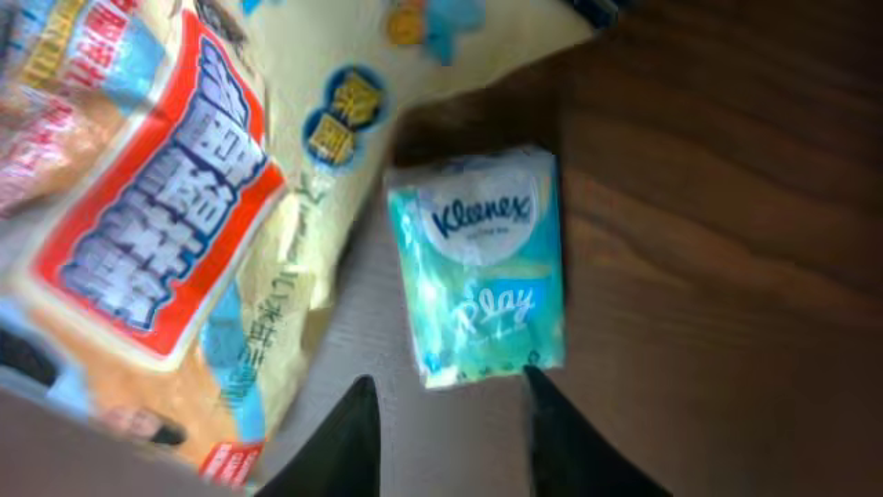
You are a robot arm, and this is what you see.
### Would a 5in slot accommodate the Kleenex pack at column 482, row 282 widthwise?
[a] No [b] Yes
[b]

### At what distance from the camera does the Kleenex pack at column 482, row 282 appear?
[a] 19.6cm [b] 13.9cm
[b]

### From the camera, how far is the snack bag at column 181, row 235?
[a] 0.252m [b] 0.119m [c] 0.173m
[b]

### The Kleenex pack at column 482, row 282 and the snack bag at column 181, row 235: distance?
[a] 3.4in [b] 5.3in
[a]

